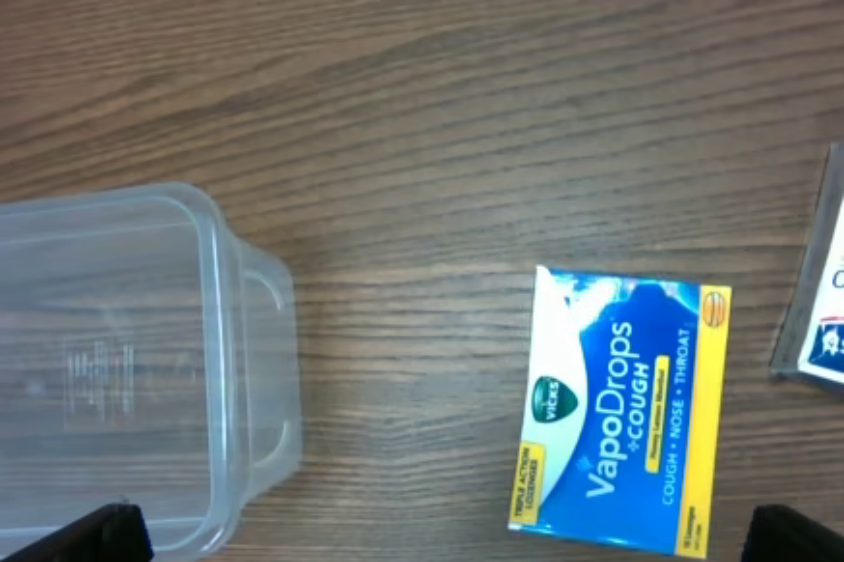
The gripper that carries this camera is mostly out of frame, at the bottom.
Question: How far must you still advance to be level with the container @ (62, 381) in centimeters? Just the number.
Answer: 21.4

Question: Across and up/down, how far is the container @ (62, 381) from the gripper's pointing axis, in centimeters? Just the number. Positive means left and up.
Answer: 20.2, -10.2

